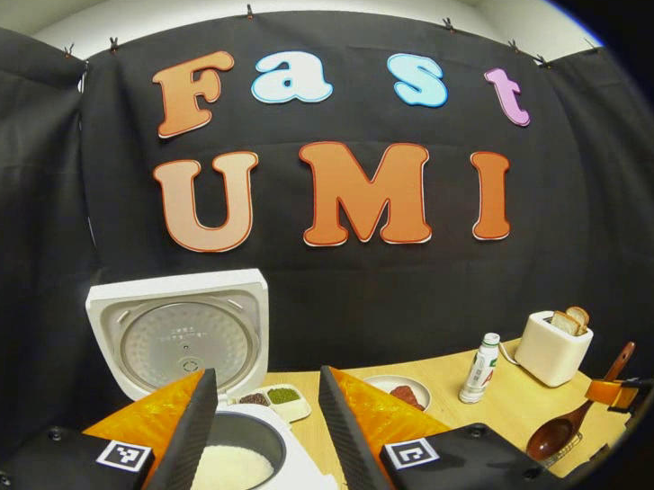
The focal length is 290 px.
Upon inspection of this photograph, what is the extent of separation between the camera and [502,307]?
2.709 ft

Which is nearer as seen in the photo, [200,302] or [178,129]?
[200,302]

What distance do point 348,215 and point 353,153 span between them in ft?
0.643

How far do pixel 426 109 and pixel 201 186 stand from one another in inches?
28.82

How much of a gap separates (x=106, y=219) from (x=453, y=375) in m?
1.254

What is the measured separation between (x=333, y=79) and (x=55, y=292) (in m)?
1.110

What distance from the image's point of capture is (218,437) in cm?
38.1

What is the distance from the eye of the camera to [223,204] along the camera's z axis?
778 millimetres

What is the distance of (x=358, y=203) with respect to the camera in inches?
30.15

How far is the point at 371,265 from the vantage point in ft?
2.603

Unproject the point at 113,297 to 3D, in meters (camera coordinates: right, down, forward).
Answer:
(-0.250, 0.070, 0.268)

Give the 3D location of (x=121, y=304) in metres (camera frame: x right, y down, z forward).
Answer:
(-0.248, 0.082, 0.279)

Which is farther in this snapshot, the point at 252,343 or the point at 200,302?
the point at 252,343

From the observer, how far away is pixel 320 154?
74.3 centimetres

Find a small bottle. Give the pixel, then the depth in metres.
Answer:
[479, 366], 0.531 metres

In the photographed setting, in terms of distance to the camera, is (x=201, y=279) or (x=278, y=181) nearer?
(x=201, y=279)

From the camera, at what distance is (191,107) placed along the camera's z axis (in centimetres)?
73.5

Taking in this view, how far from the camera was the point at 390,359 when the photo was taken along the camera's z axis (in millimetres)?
835

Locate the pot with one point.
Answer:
(227, 469)
